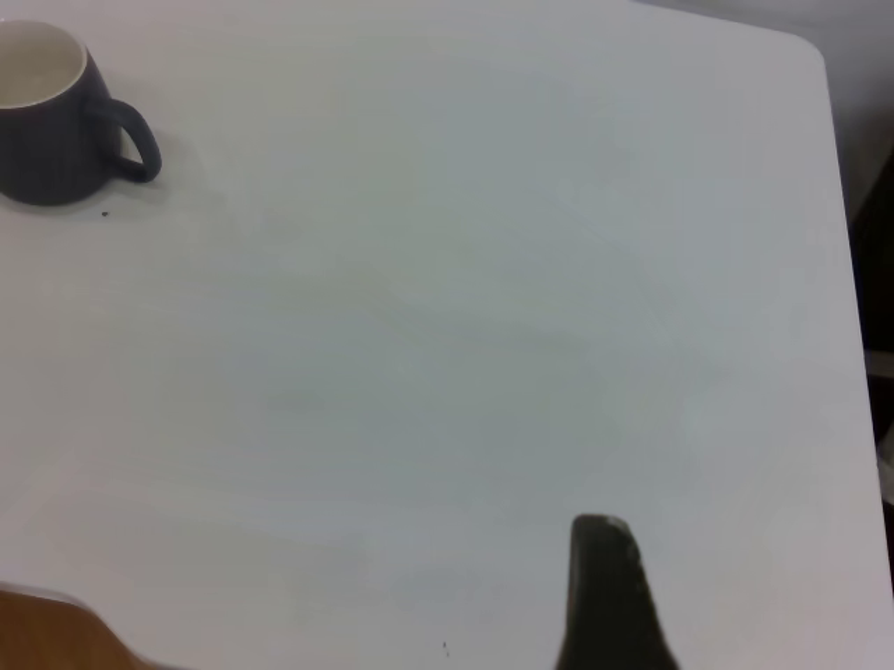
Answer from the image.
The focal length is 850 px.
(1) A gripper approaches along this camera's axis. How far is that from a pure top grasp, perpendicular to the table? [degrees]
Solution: 32 degrees.
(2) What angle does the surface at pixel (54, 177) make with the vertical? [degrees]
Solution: 4 degrees.
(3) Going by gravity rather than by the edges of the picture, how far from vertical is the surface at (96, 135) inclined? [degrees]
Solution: 5 degrees.
